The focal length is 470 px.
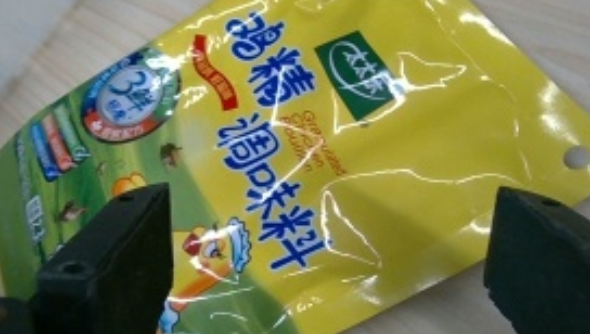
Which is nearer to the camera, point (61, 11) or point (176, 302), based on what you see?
point (176, 302)

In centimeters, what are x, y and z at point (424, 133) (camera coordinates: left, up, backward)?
(-4.1, 1.1, -15.1)

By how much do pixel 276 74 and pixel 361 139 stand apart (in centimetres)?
4.0

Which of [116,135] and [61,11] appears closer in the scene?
[116,135]

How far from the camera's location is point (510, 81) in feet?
0.486

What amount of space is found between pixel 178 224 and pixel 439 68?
0.334 feet

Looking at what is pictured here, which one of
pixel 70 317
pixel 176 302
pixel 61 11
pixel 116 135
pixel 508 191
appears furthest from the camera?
pixel 61 11

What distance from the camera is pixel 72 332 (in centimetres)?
6.5

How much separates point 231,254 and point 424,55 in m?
0.093

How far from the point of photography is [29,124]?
0.197m

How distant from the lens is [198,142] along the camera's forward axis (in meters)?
0.167

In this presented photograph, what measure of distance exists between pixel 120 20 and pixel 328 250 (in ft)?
0.528

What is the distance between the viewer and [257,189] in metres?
0.158

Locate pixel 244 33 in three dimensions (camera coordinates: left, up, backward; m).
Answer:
(0.020, 0.052, -0.184)

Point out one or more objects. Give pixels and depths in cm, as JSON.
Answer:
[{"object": "pouch", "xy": [311, 135], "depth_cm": 16.2}]

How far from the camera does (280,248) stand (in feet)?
0.478

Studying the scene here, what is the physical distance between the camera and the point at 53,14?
234 mm

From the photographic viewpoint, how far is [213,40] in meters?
0.186
